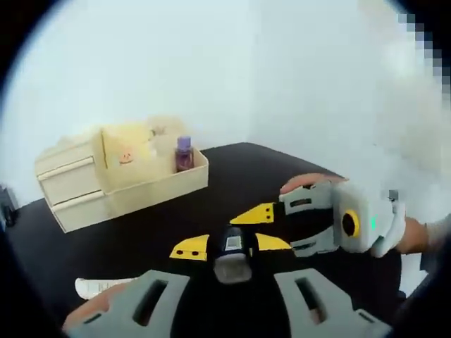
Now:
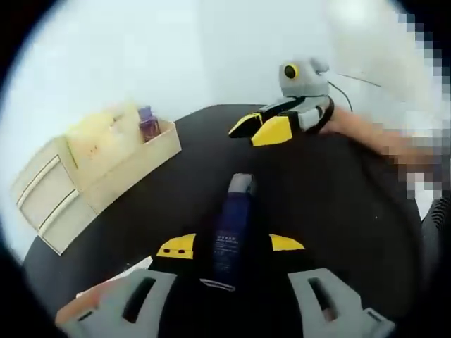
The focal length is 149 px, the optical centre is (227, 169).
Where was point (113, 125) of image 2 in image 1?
[151, 139]
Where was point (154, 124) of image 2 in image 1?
[189, 155]
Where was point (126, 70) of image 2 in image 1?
[176, 86]
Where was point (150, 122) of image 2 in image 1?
[186, 153]
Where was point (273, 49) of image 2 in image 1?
[318, 104]
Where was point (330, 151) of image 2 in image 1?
hidden
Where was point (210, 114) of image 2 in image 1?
[244, 153]
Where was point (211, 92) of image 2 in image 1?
[250, 130]
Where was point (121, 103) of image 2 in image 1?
[164, 118]
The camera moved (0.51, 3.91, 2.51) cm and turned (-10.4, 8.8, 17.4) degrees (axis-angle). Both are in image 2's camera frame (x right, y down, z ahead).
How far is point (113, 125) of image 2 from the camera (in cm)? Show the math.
In image 1: (151, 139)
Lens distortion: too large to triangulate
Depth by eye ≈ 25.3 cm
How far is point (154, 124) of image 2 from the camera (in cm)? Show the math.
In image 1: (189, 155)
Lens distortion: too large to triangulate
Depth by eye ≈ 25.5 cm
